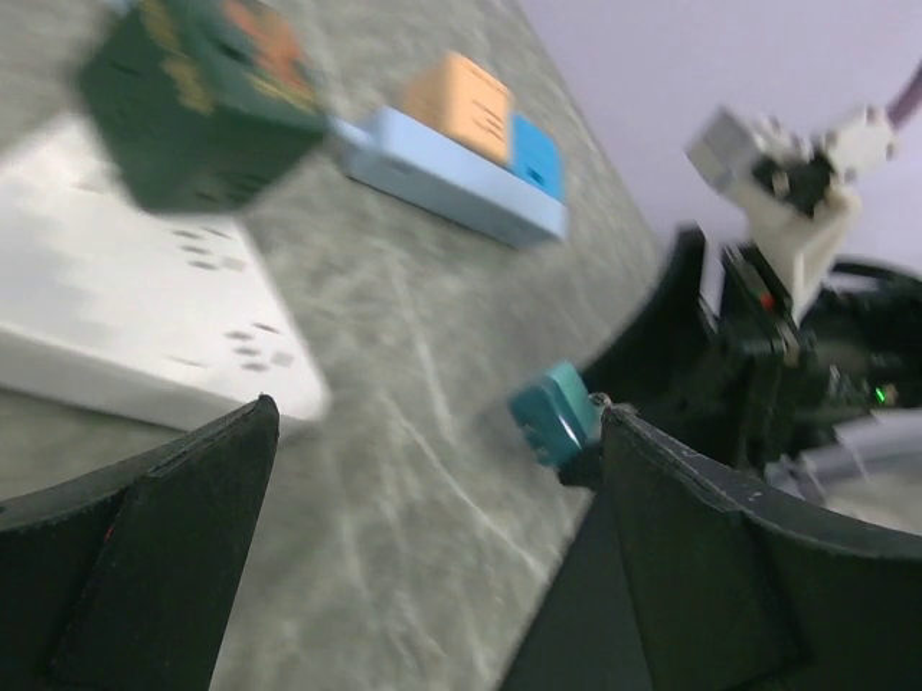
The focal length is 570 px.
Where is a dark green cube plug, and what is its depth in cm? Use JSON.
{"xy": [199, 89], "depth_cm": 16.4}
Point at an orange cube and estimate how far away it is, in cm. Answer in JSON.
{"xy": [455, 100], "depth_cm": 33.7}
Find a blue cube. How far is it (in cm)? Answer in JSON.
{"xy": [536, 164], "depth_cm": 41.3}
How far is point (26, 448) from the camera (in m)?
0.176
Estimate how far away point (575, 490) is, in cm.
37.9
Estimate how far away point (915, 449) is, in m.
0.665
